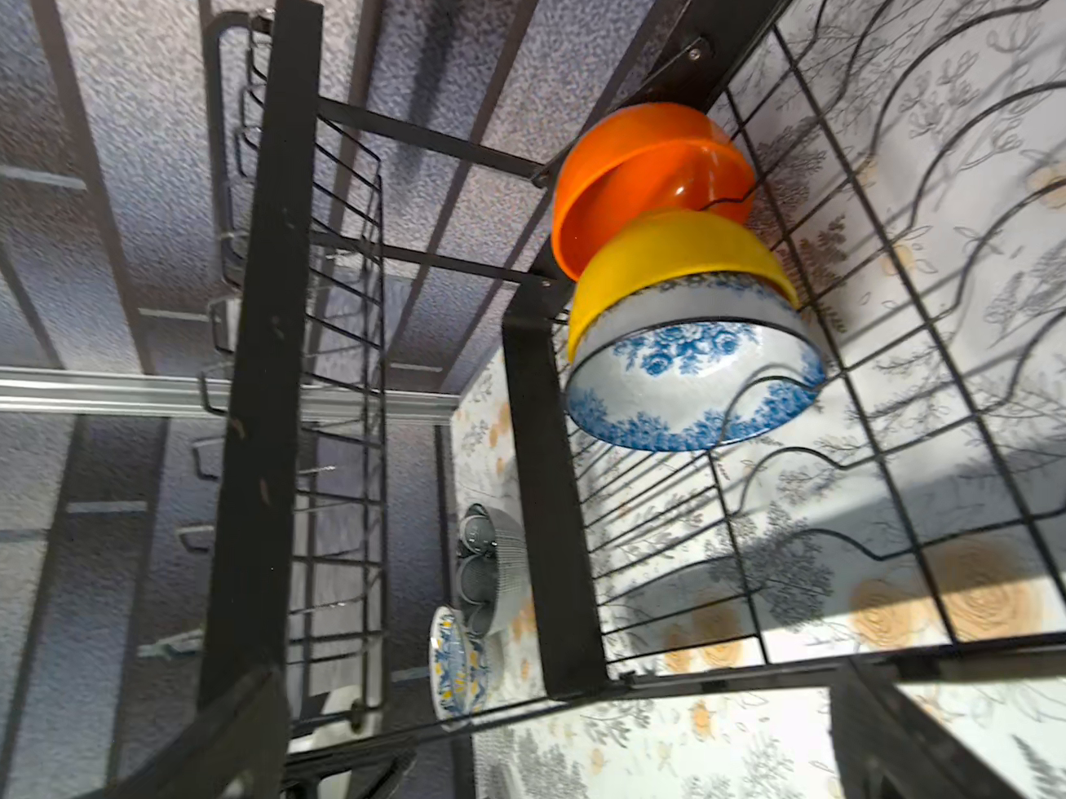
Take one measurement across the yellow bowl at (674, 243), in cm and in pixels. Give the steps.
Actual size ≈ 8.7 cm
Edges: (575, 295), (768, 249)
Size in the image = sqrt((768 - 575)^2 + (295 - 249)^2) = 198 px
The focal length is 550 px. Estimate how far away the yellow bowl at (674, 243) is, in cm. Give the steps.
Depth = focal length * actual size / size in the image = 550 * 8.7 / 198 = 24.2 cm
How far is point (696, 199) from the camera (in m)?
0.319
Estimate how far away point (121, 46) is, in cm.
35.6
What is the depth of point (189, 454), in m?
0.701
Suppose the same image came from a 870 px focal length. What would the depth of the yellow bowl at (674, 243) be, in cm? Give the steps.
Depth = focal length * actual size / size in the image = 870 * 8.7 / 198 = 38.2 cm
